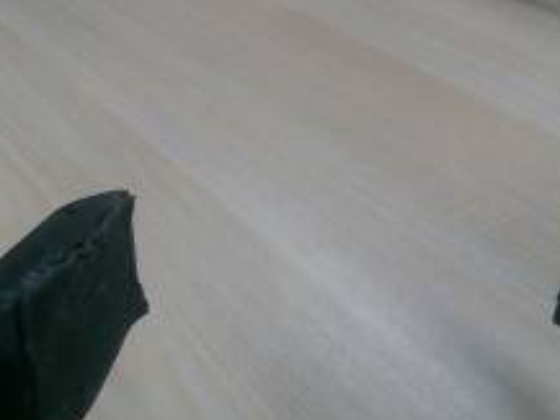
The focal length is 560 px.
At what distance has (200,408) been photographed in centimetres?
12.8

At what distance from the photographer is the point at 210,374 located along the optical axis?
0.432ft

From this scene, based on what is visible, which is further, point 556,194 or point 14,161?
point 14,161

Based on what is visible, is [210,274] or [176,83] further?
[176,83]

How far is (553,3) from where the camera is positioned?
0.196 meters

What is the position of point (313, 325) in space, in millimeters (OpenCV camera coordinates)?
(8, 27, 135)

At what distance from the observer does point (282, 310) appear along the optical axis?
0.456 feet

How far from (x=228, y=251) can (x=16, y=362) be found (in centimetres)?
9.0

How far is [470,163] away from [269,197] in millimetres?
58

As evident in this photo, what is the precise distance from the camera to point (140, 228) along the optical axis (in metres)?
0.162

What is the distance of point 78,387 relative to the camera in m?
0.076

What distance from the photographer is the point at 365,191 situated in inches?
6.18

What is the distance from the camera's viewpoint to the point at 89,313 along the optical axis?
3.11 inches

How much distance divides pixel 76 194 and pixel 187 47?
74 millimetres

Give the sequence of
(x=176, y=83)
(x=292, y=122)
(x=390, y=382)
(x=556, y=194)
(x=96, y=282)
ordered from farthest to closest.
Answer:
(x=176, y=83) > (x=292, y=122) > (x=556, y=194) > (x=390, y=382) > (x=96, y=282)

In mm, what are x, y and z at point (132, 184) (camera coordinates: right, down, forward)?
(-45, -8, 173)

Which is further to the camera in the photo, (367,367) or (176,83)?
(176,83)

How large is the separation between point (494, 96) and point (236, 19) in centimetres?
10.5

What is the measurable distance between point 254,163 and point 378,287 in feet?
0.184

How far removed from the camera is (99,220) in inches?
3.29

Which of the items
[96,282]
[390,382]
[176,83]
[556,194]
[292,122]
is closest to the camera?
[96,282]

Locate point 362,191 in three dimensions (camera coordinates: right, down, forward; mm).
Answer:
(23, -5, 157)
